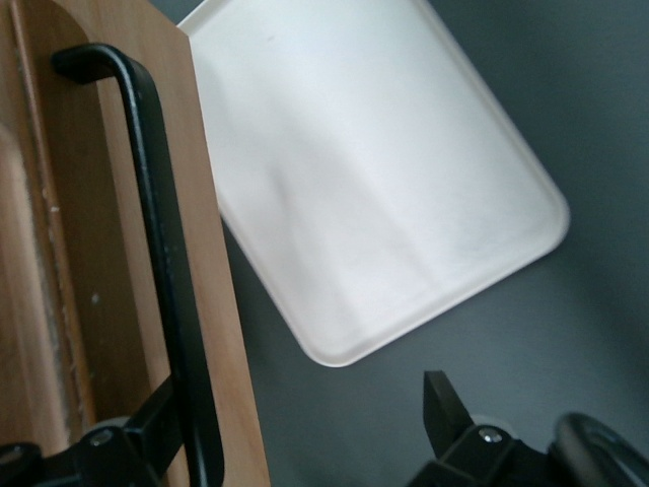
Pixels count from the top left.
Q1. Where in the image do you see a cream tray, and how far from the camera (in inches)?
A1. 365,183, 14.4 inches

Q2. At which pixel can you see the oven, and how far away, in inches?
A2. I don't see any oven in this image.

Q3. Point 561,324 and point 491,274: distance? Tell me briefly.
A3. The distance from point 561,324 to point 491,274 is 2.8 inches.

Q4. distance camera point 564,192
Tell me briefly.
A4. The range from the camera to point 564,192 is 12.9 inches.

